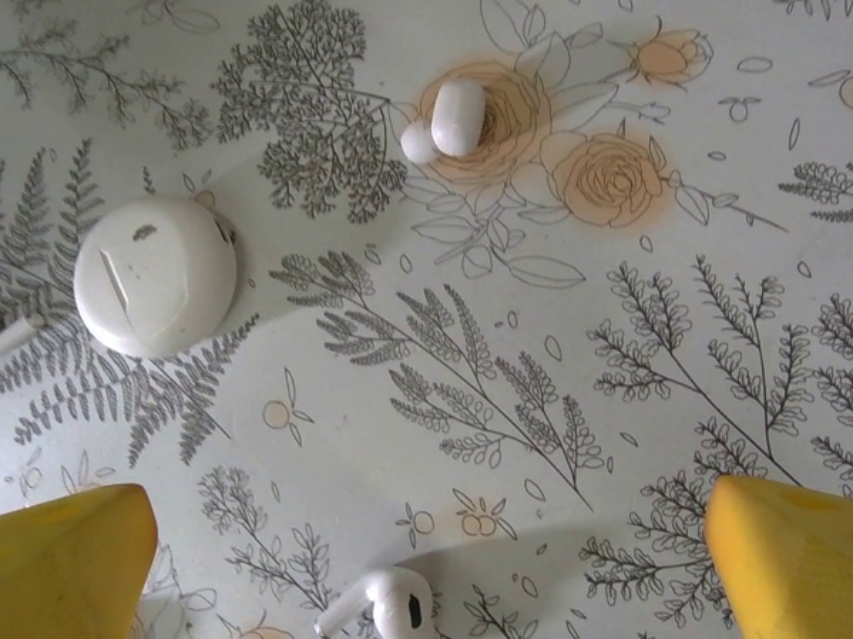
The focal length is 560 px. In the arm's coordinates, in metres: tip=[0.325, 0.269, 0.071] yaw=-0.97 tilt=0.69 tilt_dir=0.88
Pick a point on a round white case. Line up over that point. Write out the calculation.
Round white case: pixel (154, 275)
Where the gripper would land: (477, 475)
Offset right in the image ~ -0.086 m
Offset up in the image ~ 0.057 m
Image right, in the arm's axes = (cos(yaw), sin(yaw)) = (cos(-0.97), sin(-0.97)) = (0.565, -0.825)
Image up, in the arm's axes = (-sin(yaw), cos(yaw)) = (0.825, 0.565)
Move = offset right * image right + offset up * image up = -0.086 * (0.565, -0.825) + 0.057 * (0.825, 0.565) = (-0.002, 0.103) m
Goal = tip + move = (0.325, 0.269) + (-0.002, 0.103) = (0.323, 0.372) m
Distance to move = sqrt((-0.002)**2 + 0.103**2) = 0.103 m
Lined up before the move (within 0.02 m)? 0.103 >= 0.02, so no
